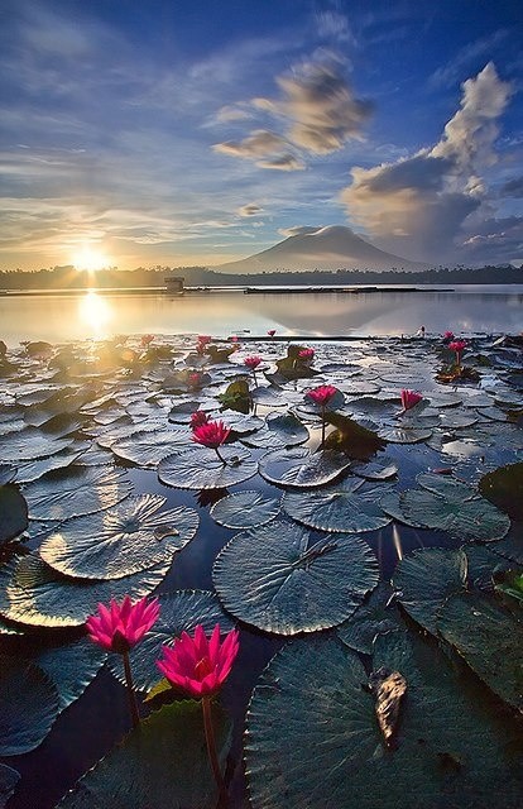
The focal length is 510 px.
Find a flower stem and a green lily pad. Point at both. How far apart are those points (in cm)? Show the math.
Flower stem: pixel (212, 750), depth ~ 57.0 cm
Green lily pad: pixel (157, 765), depth ~ 60.8 cm
Offset across the image ~ 8.3 cm
Depth offset = 60.8 - 57.0 = 3.8 cm
Straight-line distance = sqrt(offset across the image**2 + depth offset**2) = sqrt(8.3**2 + 3.8**2) = 9.1 cm
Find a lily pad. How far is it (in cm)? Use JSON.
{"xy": [293, 578], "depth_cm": 99.0}
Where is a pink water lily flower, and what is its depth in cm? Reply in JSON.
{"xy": [200, 661], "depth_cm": 56.4}
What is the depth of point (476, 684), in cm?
70.8
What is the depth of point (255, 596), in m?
0.943
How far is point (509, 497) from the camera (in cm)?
120.1
